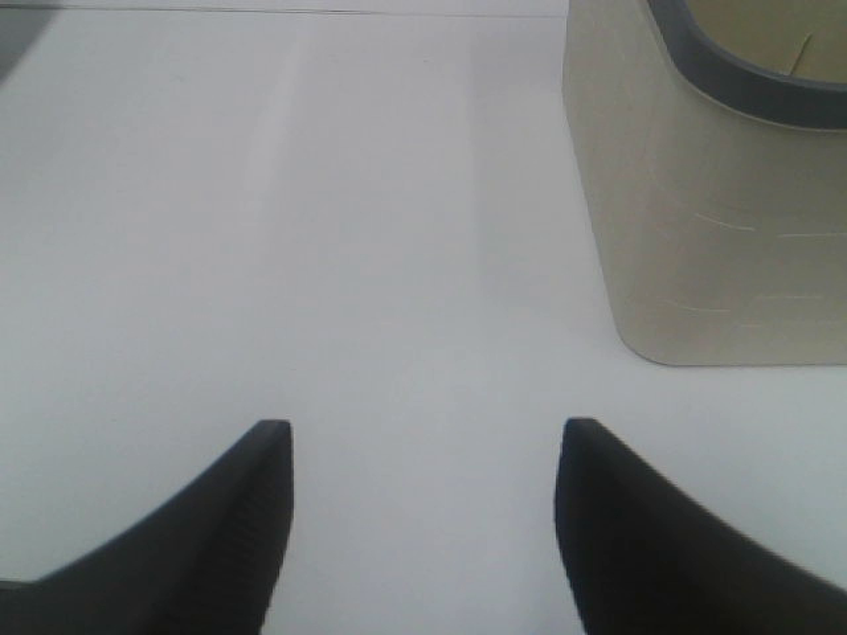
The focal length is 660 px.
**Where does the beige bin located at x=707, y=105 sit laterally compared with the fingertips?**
12.0cm right

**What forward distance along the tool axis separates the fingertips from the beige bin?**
About 18.0cm

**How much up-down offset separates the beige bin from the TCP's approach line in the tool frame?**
4.7cm up

